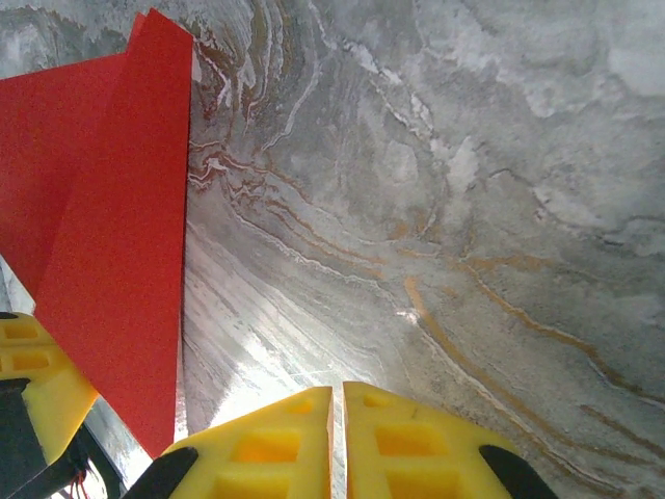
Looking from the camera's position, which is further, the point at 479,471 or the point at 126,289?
the point at 126,289

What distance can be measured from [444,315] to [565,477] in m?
0.036

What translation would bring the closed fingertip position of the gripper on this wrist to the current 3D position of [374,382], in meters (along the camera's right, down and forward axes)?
(0.009, -0.002, 0.011)

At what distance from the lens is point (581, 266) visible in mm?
65

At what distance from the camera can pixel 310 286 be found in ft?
0.371

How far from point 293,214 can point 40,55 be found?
229 mm

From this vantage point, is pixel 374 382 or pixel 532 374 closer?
pixel 532 374

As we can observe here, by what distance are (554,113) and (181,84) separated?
11.5 cm

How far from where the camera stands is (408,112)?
8.1cm

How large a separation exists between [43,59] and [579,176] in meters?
0.288

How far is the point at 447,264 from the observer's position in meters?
0.082

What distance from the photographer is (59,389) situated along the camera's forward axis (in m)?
0.140

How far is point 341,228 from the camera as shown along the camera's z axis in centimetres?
10.0

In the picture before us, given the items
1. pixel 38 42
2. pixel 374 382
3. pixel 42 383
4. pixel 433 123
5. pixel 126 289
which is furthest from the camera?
pixel 38 42

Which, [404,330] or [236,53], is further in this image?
[236,53]

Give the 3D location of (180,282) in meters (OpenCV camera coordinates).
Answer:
(-0.063, 0.013, 0.165)

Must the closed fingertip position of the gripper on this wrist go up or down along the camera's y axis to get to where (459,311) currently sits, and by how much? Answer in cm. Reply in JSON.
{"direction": "up", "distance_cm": 2.3}

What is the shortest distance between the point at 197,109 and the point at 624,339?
12.9 cm

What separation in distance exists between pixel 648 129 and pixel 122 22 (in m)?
0.177

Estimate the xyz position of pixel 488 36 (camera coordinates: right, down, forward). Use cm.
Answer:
(2.6, -3.6, 6.8)

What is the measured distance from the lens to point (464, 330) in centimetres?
8.3

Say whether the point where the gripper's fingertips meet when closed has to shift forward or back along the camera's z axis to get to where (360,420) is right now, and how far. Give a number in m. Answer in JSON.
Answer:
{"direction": "back", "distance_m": 0.021}

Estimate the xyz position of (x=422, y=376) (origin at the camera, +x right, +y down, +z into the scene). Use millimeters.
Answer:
(20, 29, 93)

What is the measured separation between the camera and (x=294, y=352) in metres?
0.125

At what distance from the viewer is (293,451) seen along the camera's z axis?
0.239 feet

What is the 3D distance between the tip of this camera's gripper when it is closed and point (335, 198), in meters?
0.049

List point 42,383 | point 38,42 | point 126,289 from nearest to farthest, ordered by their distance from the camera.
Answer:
point 42,383 < point 126,289 < point 38,42
